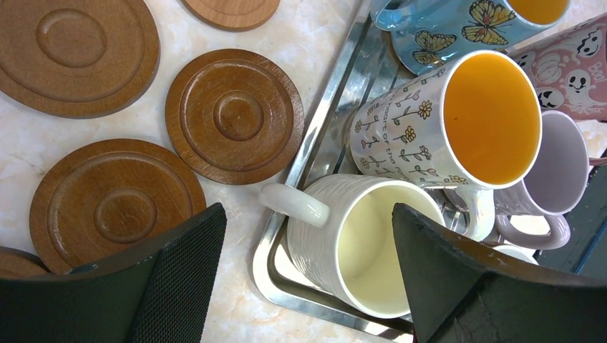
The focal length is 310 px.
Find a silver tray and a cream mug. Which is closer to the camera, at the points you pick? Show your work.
Silver tray: pixel (369, 71), depth ≈ 30.1 cm
Cream mug: pixel (321, 234), depth ≈ 19.9 cm
Comparison: 19.9 < 30.1
Closer to the camera: cream mug
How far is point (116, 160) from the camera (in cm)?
21.7
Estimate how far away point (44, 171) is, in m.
0.209
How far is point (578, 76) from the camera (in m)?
0.253
